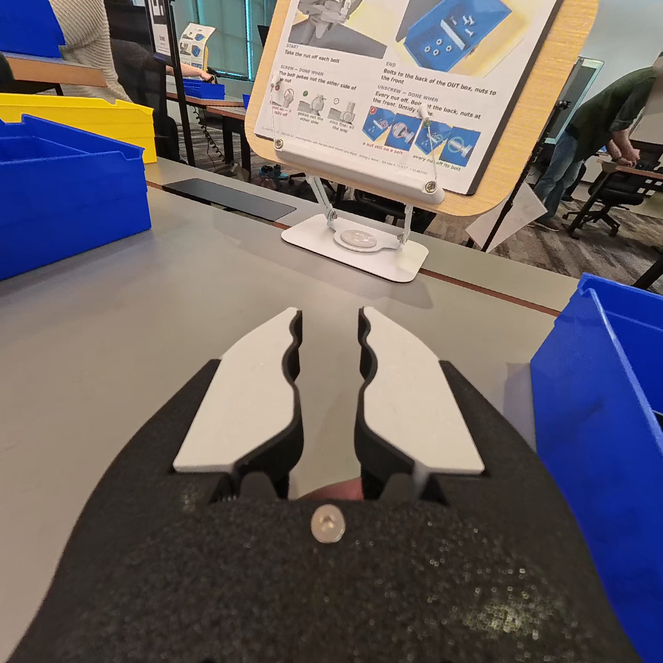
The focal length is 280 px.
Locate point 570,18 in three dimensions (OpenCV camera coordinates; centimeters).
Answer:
(22.4, -29.2, 26.0)

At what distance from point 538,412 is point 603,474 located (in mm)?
111

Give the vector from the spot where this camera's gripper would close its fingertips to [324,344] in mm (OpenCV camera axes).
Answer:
(-6, 22, 139)

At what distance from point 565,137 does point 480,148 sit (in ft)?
12.771

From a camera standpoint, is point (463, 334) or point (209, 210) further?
point (209, 210)

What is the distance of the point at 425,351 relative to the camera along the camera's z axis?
98 millimetres

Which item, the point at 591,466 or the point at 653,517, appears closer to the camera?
the point at 653,517

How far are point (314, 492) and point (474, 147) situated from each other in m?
0.358

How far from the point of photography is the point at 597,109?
2.656 meters

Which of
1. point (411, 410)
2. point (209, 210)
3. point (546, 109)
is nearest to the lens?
point (411, 410)

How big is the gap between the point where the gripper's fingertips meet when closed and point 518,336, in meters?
0.308

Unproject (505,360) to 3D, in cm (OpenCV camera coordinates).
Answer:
(19.1, 3.2, 30.5)

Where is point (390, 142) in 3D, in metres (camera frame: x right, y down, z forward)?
(0.067, -0.216, 0.318)

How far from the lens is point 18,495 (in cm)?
15.4

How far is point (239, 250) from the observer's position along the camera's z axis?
15.86 inches

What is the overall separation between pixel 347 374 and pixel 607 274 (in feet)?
11.527

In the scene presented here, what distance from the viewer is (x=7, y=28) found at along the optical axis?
1.916ft

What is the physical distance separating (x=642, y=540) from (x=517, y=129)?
0.340m

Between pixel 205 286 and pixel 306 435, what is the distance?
21.7 cm

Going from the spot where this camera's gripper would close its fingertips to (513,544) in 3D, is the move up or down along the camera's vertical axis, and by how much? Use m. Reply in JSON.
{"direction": "down", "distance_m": 0.048}

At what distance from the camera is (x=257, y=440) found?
2.66 inches

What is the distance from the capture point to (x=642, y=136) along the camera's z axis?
13.025 ft

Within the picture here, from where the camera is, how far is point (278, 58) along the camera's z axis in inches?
13.66

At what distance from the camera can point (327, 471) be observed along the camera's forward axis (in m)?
0.189

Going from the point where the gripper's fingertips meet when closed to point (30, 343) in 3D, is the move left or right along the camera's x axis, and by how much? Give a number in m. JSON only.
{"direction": "left", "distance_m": 0.249}

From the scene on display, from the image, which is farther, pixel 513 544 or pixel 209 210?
pixel 209 210

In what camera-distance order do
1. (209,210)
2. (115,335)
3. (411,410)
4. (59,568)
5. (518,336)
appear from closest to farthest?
1. (59,568)
2. (411,410)
3. (115,335)
4. (518,336)
5. (209,210)
